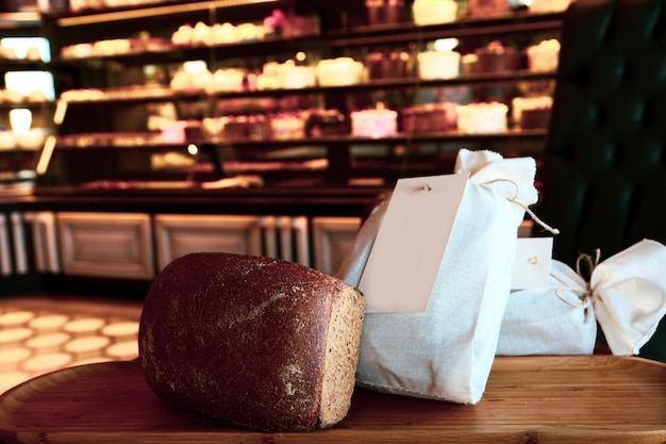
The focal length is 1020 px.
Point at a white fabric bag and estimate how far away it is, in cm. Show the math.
Position in the image: (456, 293)
Endpoints: (403, 393), (512, 159)
Apparent span = √((512 − 403)² + (393 − 159)²) = 258 px
True span ≈ 24.6 cm
Depth = focal length × true span / apparent span = 1020 × 24.6 / 258 = 97.3 cm
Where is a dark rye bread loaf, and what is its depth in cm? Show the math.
Position in the image: (251, 341)
Endpoints: (140, 317), (355, 362)
Apparent span = √((355 − 140)² + (362 − 317)²) = 220 px
True span ≈ 19.5 cm
Depth = focal length × true span / apparent span = 1020 × 19.5 / 220 = 90.4 cm
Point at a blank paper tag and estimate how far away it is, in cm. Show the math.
Position in the image: (411, 243)
Endpoints: (381, 312), (440, 176)
Apparent span = √((440 − 381)² + (312 − 176)²) = 148 px
True span ≈ 14.6 cm
Depth = focal length × true span / apparent span = 1020 × 14.6 / 148 = 100.6 cm
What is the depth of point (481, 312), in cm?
95.5
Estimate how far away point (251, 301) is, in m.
0.896
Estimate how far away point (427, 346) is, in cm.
95.8
